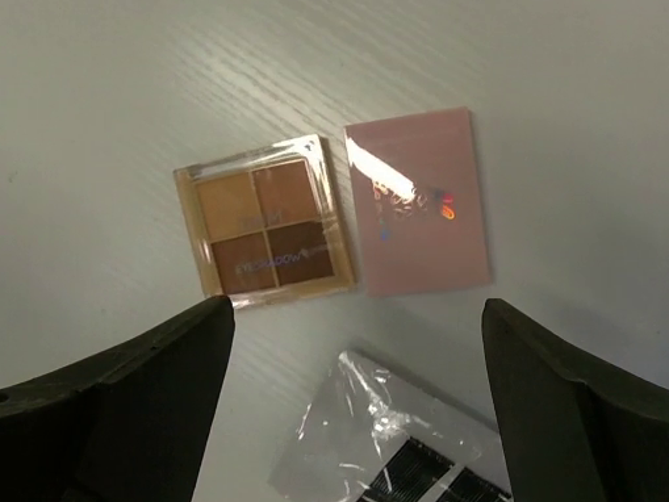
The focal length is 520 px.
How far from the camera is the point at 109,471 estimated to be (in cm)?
8.5

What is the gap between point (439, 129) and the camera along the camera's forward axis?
209 millimetres

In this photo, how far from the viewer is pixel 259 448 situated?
0.25 metres

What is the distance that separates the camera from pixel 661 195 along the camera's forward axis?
0.645 feet

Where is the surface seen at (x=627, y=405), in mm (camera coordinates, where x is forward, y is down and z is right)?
(70, 22, 42)

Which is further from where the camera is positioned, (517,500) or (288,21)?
(288,21)

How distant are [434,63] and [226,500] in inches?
8.85

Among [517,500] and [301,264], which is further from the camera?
[301,264]

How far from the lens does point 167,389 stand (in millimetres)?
106

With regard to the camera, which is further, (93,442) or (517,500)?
(517,500)

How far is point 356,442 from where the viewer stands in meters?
0.24

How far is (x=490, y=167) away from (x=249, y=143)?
105 mm

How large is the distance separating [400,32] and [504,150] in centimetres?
6.5

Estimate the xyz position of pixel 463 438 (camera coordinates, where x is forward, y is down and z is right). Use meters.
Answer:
(0.227, 0.084, 0.058)

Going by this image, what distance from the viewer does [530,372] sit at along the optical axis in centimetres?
9.9

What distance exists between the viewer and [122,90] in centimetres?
24.0

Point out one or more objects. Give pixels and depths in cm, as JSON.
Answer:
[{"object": "tan four-pan compact", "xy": [267, 237], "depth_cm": 23.0}, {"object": "pink compact", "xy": [417, 200], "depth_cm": 21.3}]

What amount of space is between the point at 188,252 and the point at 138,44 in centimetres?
9.6
